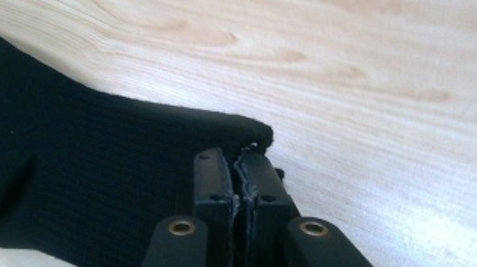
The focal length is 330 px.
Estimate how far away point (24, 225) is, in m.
0.19
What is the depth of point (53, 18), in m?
0.28
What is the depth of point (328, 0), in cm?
23.1
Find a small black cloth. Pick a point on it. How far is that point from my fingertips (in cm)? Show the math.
Where the fingertips would meet: at (221, 181), depth: about 11.2 cm
Small black cloth: at (59, 159), depth: about 19.9 cm
Ahead = object depth - fingertip depth = 19.9 - 11.2 = 8.7 cm
Right of the fingertips: about -9.2 cm
Down from the fingertips: about -0.9 cm
Straight-line distance = sqrt(ahead^2 + right^2 + down^2) = sqrt(8.7^2 + (-9.2)^2 + (-0.9)^2) = 12.7 cm
